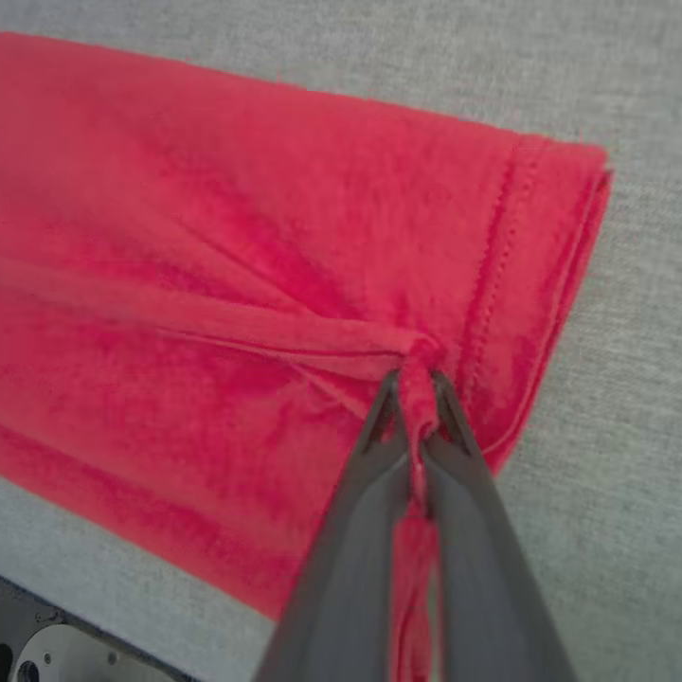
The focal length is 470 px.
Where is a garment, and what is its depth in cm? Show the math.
Pixel: (134, 249)
Edges: (114, 530), (205, 70)
Size in the image = sqrt((205 - 114)^2 + (530 - 70)^2) = 469 px
Physical size: about 14.0 cm
Distance = focal length * physical size / size in the image = 470 * 14.0 / 469 = 14.0 cm
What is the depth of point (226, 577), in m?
0.131
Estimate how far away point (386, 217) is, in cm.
11.7
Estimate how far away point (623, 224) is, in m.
0.113
